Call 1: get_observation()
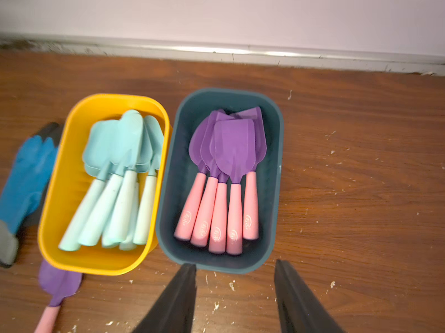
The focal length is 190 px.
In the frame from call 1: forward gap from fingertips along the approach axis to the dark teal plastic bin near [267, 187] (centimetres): 20.2
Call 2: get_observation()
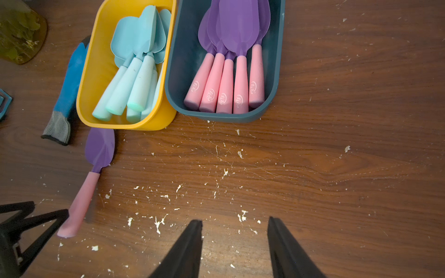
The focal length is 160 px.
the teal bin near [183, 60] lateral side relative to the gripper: left
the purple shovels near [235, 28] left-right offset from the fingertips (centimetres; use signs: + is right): 0.8
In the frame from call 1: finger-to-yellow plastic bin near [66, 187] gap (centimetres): 33.5
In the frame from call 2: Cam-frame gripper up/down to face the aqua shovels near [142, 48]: up
